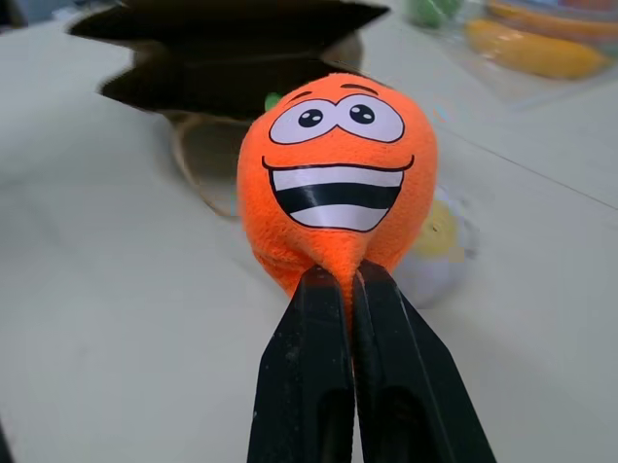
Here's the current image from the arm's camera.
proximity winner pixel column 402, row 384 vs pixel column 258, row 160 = pixel column 402, row 384
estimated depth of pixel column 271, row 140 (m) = 0.115
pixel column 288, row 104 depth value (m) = 0.125
